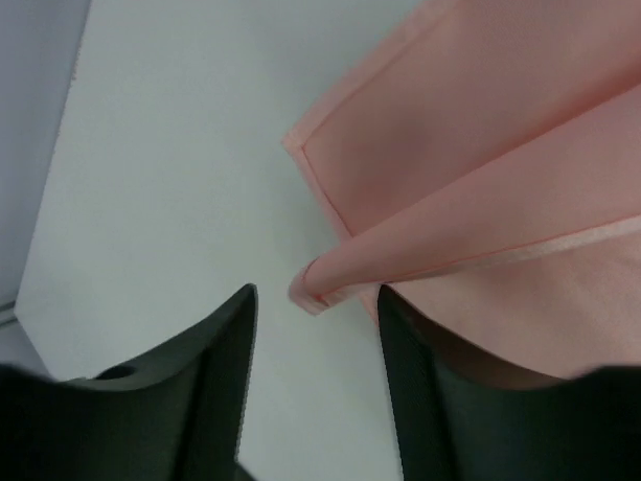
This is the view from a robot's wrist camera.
Query: I'd like the distance from the camera to the spot at x=272, y=153.
Result: about 19.3 cm
Query: How far back from the lens is the spot at x=119, y=382?
Result: about 6.4 cm
Query: Let me know the depth of the spot at x=46, y=245.
Result: about 39.2 cm
Query: Which is more close to camera, the spot at x=255, y=196 or the spot at x=373, y=149?
Result: the spot at x=373, y=149
Query: Quick one: depth of the spot at x=454, y=65?
Result: about 13.5 cm
Query: What's the range from the camera to the spot at x=42, y=221?
Result: about 38.2 cm
